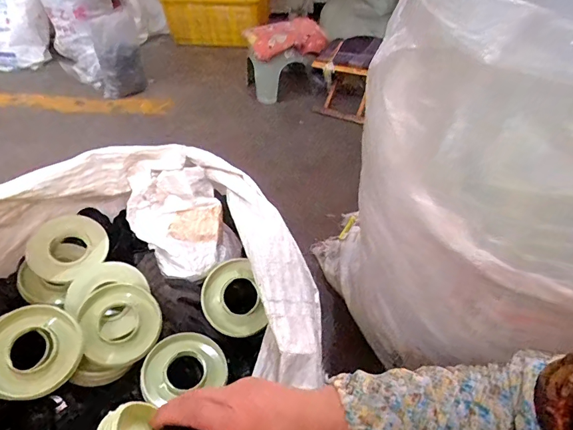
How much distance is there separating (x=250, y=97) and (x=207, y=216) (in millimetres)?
1878

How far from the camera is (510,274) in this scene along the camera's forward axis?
1.360 ft

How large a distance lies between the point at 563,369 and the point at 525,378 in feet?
0.127

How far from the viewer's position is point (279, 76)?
229.1 cm

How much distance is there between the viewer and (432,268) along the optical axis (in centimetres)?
51.7

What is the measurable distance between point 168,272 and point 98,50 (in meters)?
1.849

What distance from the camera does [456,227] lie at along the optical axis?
44.0 cm

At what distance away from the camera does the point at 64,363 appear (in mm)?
625

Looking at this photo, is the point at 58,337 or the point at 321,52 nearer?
the point at 58,337

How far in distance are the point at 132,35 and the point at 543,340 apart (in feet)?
7.537

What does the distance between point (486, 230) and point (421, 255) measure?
119mm

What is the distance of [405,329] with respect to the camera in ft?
2.254

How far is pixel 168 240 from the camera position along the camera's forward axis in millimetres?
743

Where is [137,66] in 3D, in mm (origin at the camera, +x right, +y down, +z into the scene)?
(-849, -847, 2344)

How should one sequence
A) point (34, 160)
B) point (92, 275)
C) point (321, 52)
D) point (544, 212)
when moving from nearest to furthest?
point (544, 212) < point (92, 275) < point (34, 160) < point (321, 52)

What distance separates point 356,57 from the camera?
6.806 feet

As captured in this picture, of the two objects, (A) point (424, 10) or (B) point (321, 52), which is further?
(B) point (321, 52)

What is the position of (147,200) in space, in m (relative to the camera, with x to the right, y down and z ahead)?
(-0.259, -0.028, 0.765)

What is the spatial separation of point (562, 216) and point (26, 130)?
1923 millimetres

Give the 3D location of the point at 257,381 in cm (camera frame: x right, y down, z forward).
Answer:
(-2.6, 15.0, 36.9)

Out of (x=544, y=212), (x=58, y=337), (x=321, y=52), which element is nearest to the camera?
(x=544, y=212)

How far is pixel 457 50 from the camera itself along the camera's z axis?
35.4cm

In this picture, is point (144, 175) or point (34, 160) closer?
point (144, 175)
